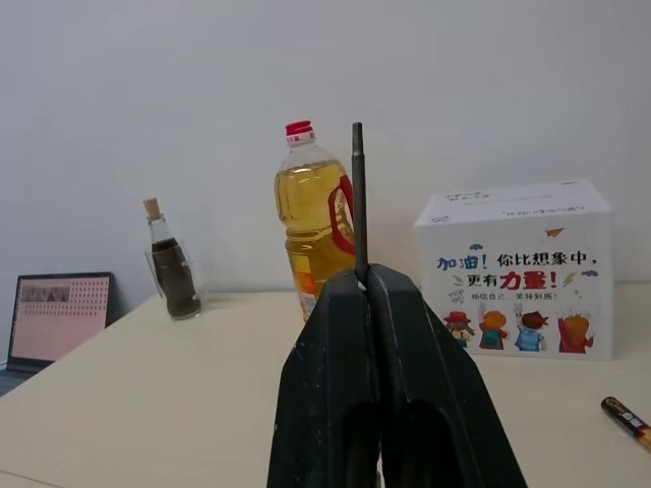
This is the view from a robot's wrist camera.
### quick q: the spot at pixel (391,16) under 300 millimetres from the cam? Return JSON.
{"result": false}

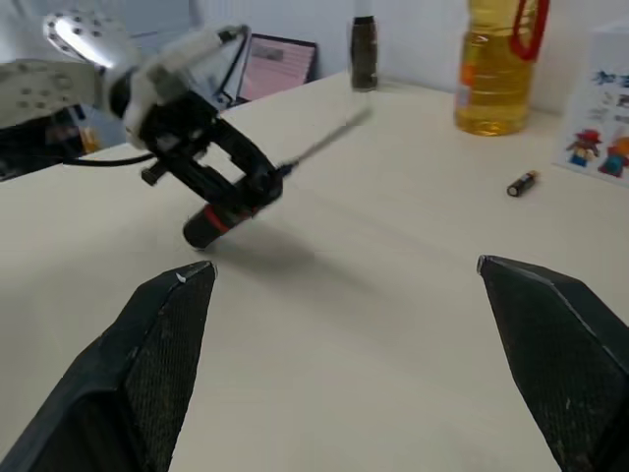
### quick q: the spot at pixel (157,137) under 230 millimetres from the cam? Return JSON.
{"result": false}

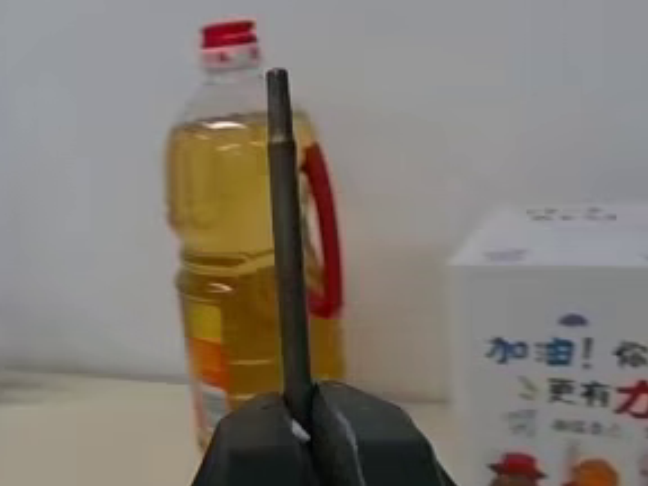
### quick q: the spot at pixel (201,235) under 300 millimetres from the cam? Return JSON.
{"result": false}

